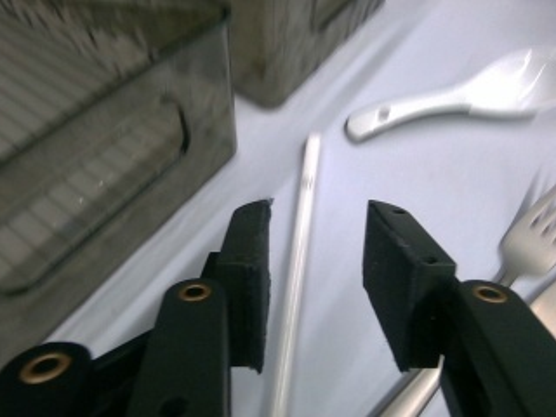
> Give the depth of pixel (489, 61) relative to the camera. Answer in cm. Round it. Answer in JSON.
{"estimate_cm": 25}
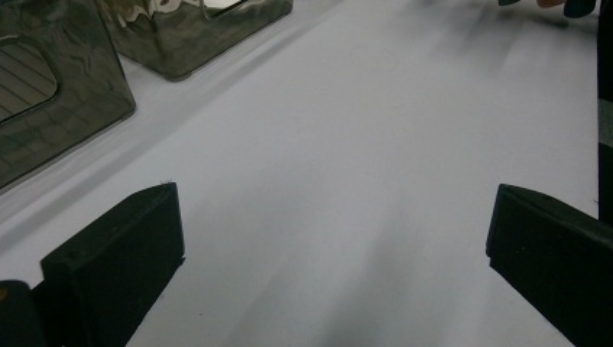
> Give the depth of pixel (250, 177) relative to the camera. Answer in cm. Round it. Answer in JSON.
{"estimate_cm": 17}
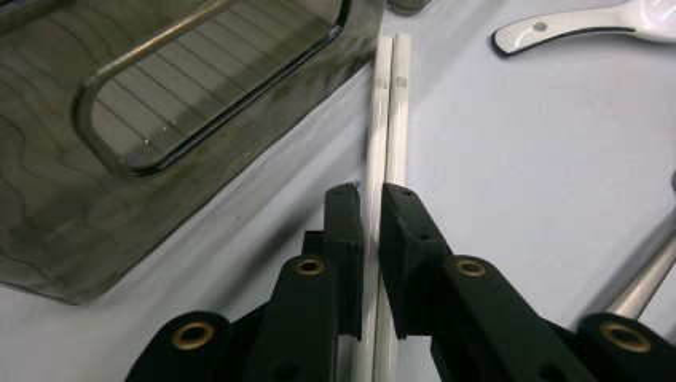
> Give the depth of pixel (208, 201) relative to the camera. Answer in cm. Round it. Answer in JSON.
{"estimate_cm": 12}
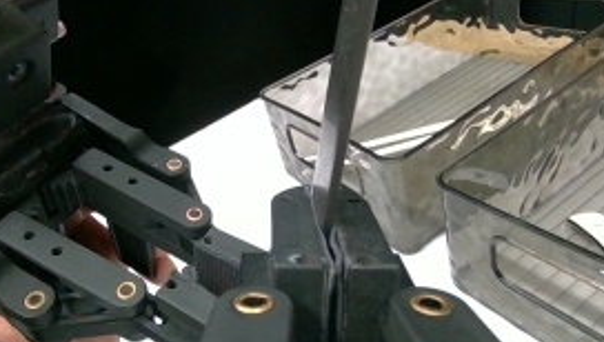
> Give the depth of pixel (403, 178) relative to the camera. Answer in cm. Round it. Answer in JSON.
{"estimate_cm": 27}
